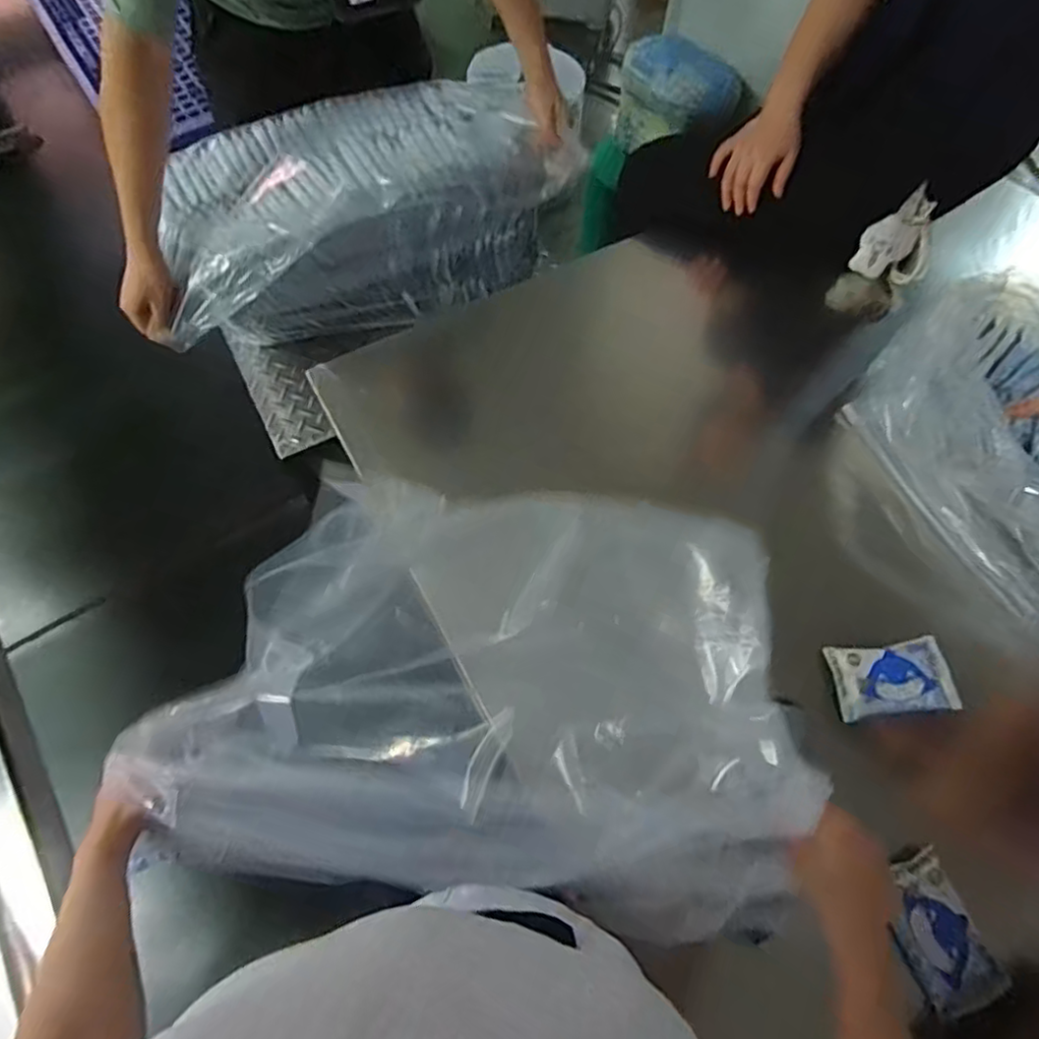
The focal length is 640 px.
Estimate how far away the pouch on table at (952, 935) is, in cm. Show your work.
Opposite edges: (893, 855), (987, 1008)
Physical size: about 18.9 cm
Size in the image = sqrt((987 - 893)^2 + (1008 - 855)^2) = 180 px
Depth = focal length * physical size / size in the image = 640 * 18.9 / 180 = 67.2 cm
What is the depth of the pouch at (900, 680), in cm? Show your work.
Opposite edges: (833, 687), (950, 671)
Physical size: about 14.4 cm
Size in the image = sqrt((950 - 833)^2 + (687 - 671)^2) = 118 px
Depth = focal length * physical size / size in the image = 640 * 14.4 / 118 = 78.1 cm
